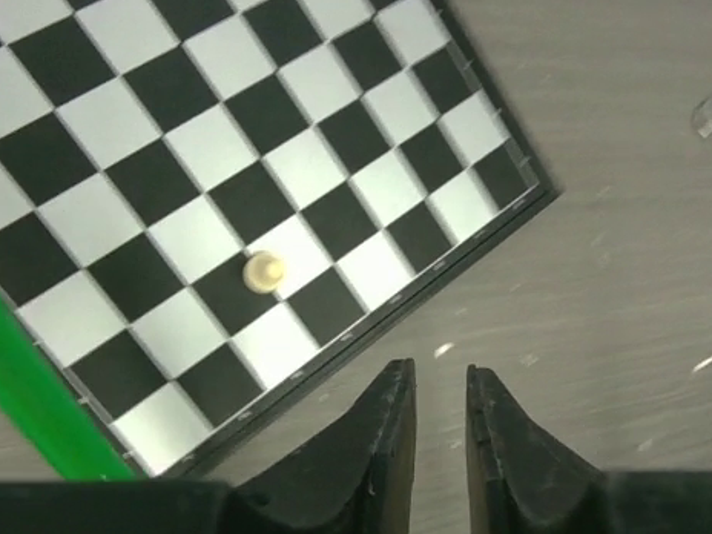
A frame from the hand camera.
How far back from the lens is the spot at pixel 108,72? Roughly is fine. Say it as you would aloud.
thirty-six centimetres
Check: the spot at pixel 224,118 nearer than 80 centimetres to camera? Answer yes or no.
yes
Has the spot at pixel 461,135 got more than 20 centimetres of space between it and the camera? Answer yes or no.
yes
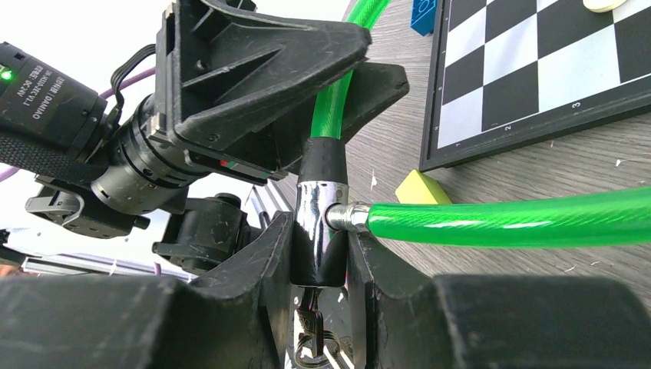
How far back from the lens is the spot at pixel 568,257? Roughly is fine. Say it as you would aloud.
sixteen centimetres
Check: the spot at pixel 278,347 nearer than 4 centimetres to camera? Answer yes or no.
no
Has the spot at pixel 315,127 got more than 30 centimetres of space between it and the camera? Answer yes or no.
no
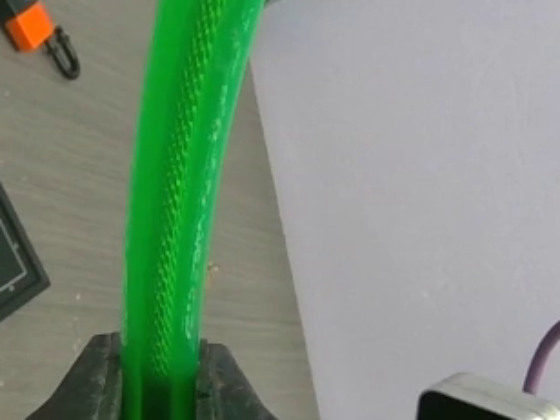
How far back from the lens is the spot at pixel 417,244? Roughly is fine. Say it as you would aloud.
eighty-seven centimetres
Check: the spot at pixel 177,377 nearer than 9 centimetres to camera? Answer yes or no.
no
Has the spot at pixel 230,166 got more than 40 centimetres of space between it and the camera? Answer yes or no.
yes
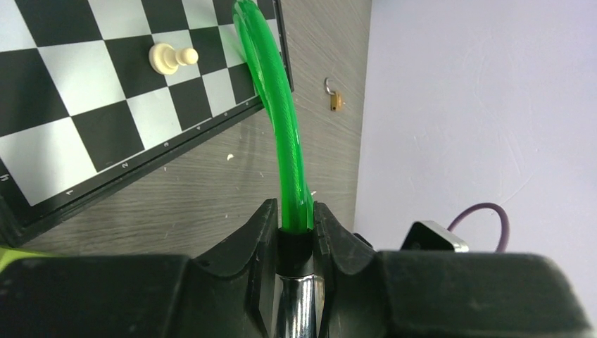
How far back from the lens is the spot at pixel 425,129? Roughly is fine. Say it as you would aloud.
seventy-five centimetres
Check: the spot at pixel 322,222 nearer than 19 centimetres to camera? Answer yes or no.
yes
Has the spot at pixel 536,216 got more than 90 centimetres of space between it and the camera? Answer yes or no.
no
